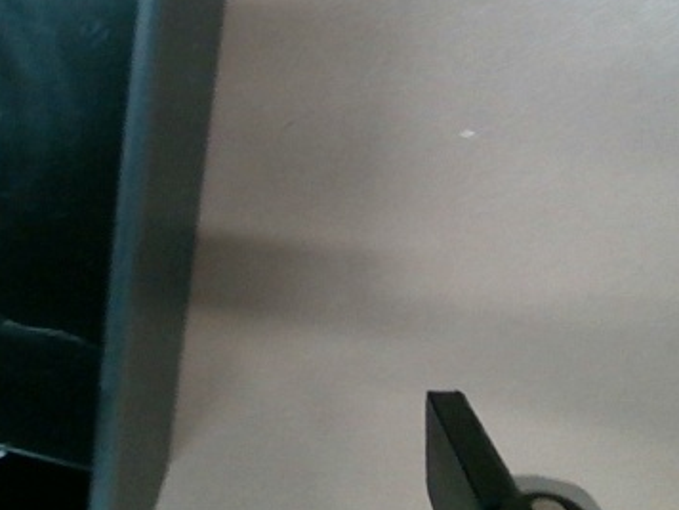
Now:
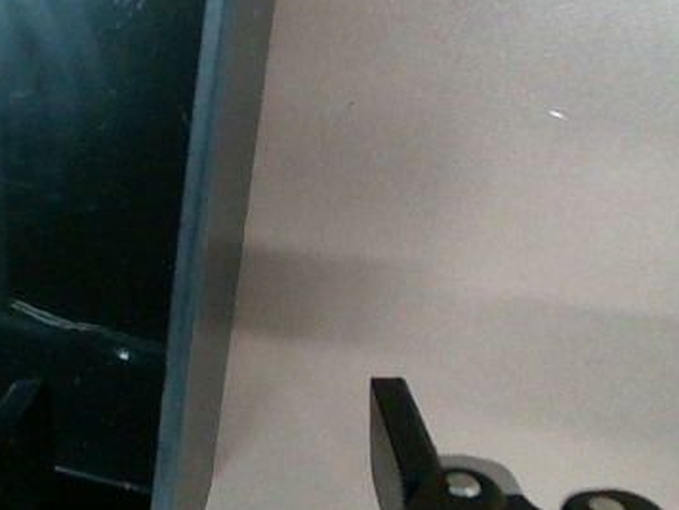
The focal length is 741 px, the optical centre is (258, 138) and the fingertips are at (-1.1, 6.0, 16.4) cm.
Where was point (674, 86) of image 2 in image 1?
[568, 109]
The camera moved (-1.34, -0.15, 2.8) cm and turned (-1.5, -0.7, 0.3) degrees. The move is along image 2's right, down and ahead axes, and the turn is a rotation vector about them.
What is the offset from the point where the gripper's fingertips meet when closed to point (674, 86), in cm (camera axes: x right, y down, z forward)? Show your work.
Match in image 1: (568, 109)
Lens distortion: small
Without the rotation = (568, 109) rotated by (1.5, 0.7, -0.3) degrees = (579, 88)
Shift in x = 579 - 674 = -95 px
Pixels from centre = 579 - 258 = 321 px
Depth = (focal length * move right - pixels from centre * move ahead) / shift = (741 * (-1.34) - 321 * 2.8) / (-95) = (-992.94 - 898.8) / (-95) = -1891.74 / (-95) = 19.9 cm
Right of the camera = (x - centre x) * depth / focal length = (674 - 258) * 19.9 / 741 = 11.2 cm
Down from the camera = (y - centre y) * depth / focal length = (86 - 138) * 19.9 / 741 = -1.4 cm
From the fingertips = (right, down, depth) - fingertips = (11.2, -1.4, 19.9) - (-1.1, 6.0, 16.4) = (12.3, -7.4, 3.5) cm
Is that point where the fingertips would close? no
